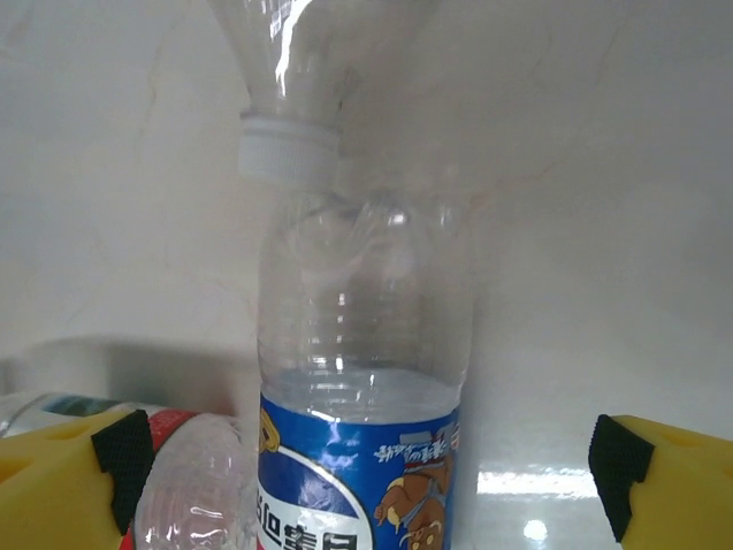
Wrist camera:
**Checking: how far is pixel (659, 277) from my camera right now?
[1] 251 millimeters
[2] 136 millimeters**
2

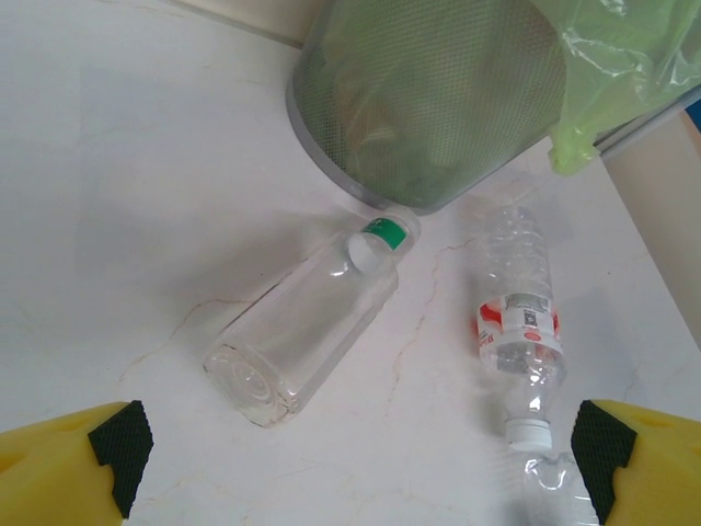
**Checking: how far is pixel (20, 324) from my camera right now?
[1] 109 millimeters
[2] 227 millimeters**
2

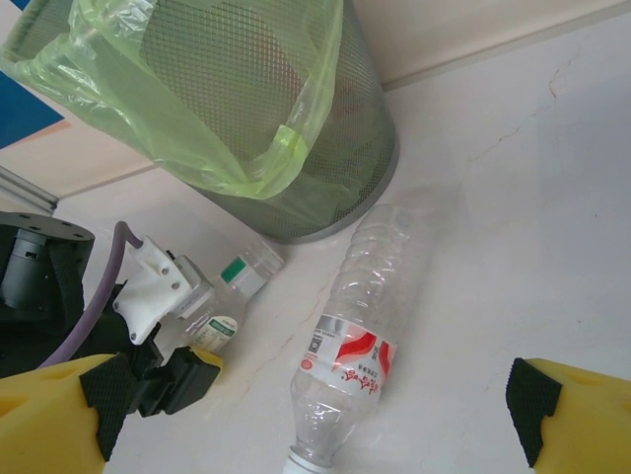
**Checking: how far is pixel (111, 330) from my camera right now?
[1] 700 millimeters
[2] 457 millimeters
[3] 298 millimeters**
3

